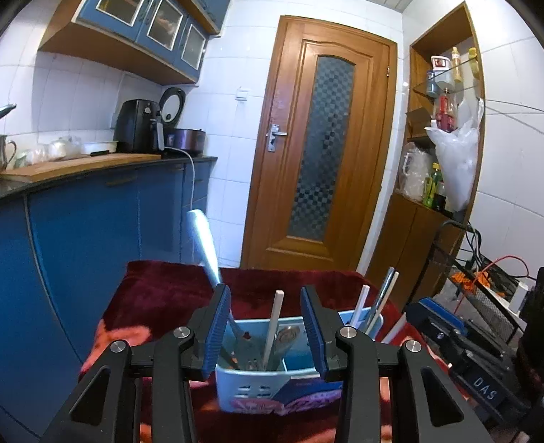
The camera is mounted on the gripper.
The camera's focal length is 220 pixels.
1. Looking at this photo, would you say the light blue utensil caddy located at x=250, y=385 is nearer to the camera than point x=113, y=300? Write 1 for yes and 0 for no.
1
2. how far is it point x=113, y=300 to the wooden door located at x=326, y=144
Best guess: 136.4 centimetres.
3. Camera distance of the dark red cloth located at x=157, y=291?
Around 35.6 centimetres.
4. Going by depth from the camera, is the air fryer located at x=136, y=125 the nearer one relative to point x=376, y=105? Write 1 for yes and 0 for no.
1
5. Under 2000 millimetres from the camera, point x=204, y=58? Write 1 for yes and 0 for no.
1
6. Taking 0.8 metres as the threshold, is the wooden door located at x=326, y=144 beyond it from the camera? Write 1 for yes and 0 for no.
1
